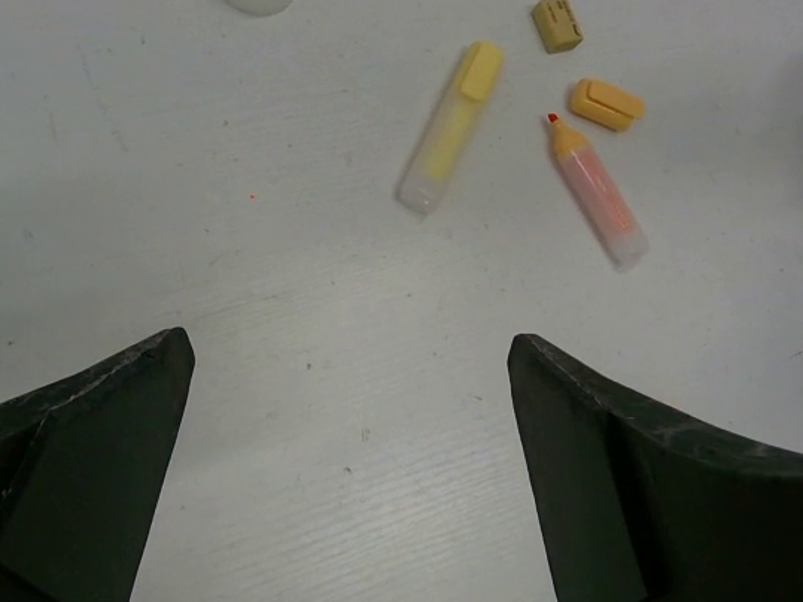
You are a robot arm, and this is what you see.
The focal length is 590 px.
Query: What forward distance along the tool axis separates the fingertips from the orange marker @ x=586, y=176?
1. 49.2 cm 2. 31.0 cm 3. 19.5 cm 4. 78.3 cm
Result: 3
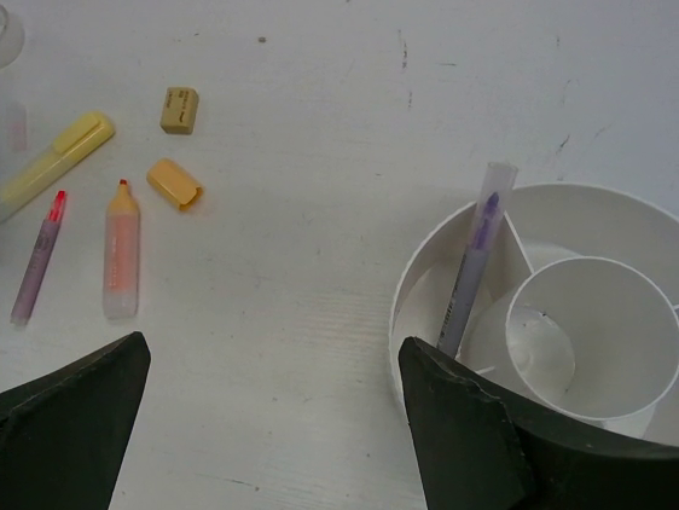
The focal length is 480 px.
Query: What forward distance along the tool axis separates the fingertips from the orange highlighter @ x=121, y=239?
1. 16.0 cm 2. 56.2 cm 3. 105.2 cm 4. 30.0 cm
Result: 1
